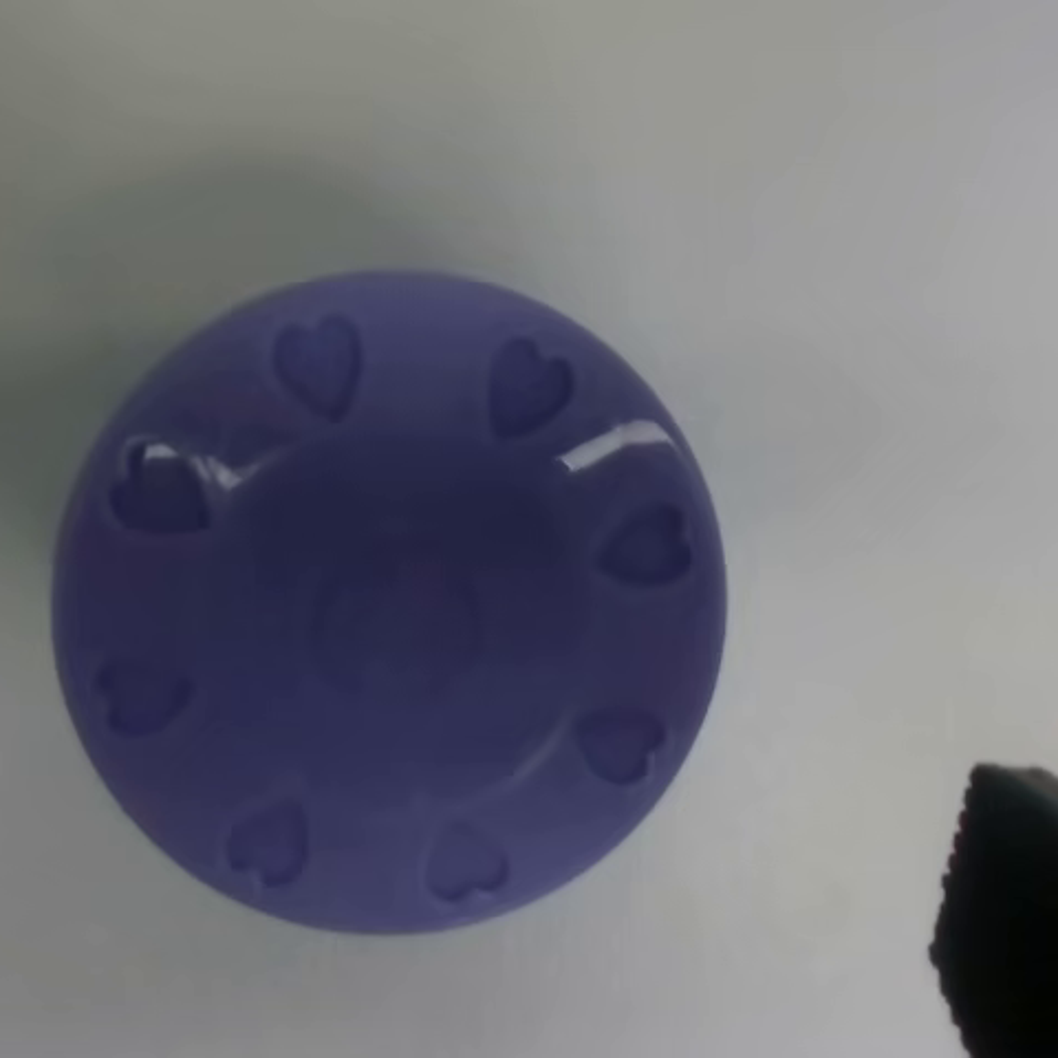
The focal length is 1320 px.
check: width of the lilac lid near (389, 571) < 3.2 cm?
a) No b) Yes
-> a
